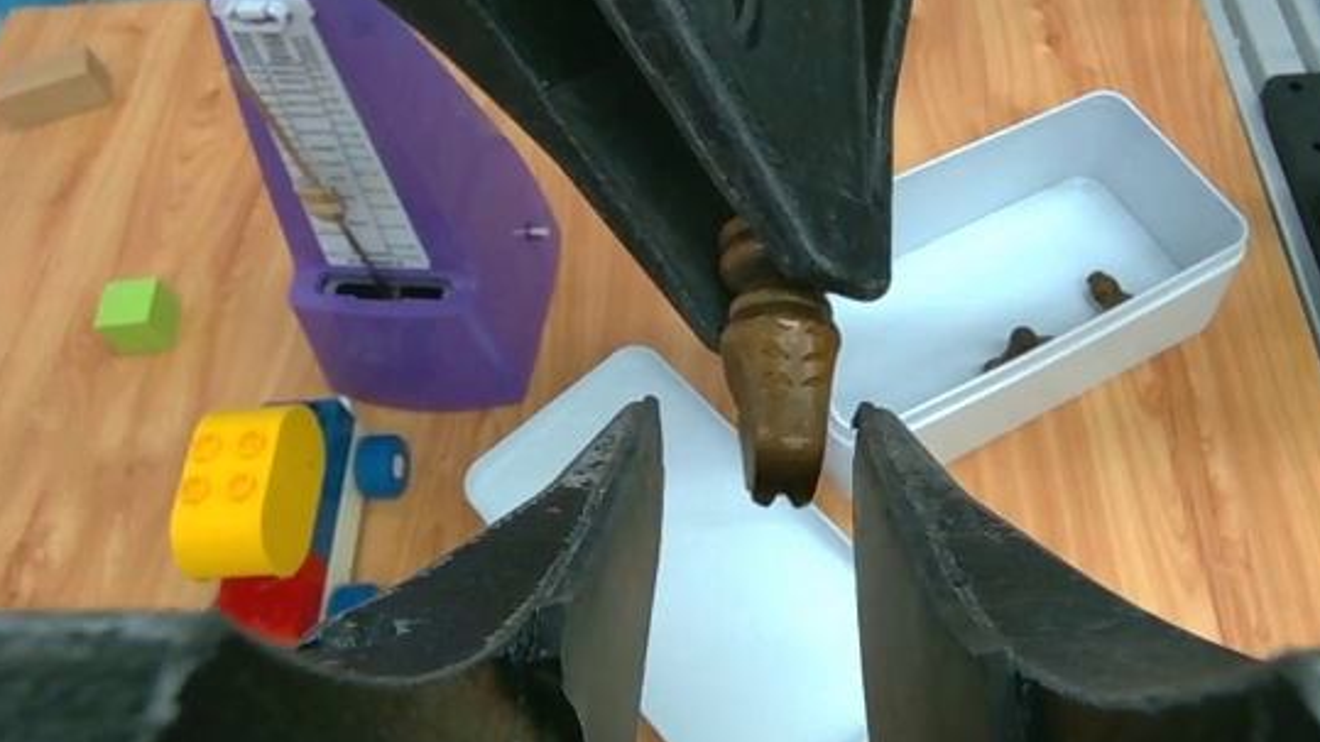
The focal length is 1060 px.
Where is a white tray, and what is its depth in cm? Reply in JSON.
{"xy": [1071, 197], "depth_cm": 50.1}
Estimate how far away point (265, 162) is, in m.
0.390
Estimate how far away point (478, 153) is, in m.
0.431
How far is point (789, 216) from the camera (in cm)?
13.1
